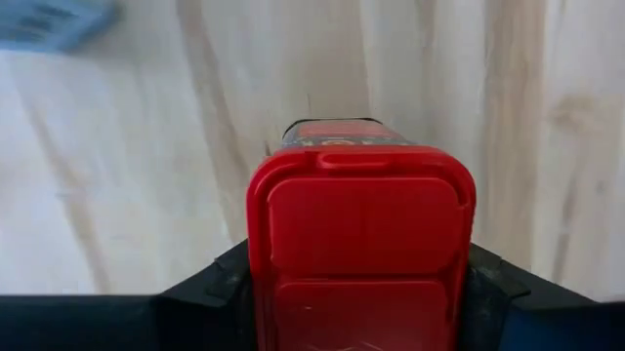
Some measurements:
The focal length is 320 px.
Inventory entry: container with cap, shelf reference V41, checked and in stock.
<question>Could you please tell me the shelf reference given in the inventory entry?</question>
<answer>The shelf reference is V41.</answer>
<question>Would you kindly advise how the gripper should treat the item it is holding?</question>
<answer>Grip firmly but gently, keeping it steady.</answer>
<question>What's the z-distance of pixel (x=551, y=153) from the camera? Use m. Round it. Format: JSON</question>
<answer>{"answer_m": 0.18}</answer>
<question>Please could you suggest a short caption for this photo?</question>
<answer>Close-up from above a wood-grain surface</answer>
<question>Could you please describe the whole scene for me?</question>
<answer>A glossy red, rounded rectangular lid or cap fills the lower middle of the view, with dark gripper parts on either side of it. Beneath is a pale surface with a wood-grain pattern, and a blurry light blue object sits in the upper left corner.</answer>
